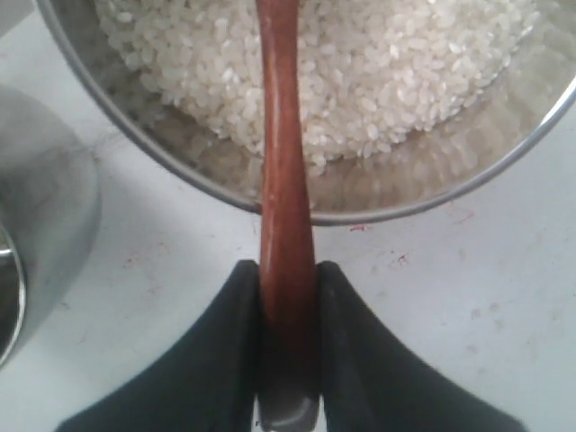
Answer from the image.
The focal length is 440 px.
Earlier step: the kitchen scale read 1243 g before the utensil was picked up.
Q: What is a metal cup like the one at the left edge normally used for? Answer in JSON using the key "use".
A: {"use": "holding drinks or other liquids"}
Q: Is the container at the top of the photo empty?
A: No, it has white grains in it.
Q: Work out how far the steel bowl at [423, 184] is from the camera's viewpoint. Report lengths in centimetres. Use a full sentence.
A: The depth of the steel bowl at [423, 184] is 11.6 cm.
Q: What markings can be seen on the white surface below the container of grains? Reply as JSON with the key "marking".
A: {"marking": "small faint reddish marks"}
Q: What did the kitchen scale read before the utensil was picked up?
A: The kitchen scale read 1243 g.
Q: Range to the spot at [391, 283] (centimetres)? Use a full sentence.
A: The camera is separated from the spot at [391, 283] by 19.5 cm.
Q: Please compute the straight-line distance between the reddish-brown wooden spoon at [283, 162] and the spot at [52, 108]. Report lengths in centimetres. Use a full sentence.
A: In the real scene, the reddish-brown wooden spoon at [283, 162] and the spot at [52, 108] are separated by 9.6 cm, point to point.
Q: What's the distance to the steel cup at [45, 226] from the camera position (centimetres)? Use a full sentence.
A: The steel cup at [45, 226] is at a depth of 10.0 cm.
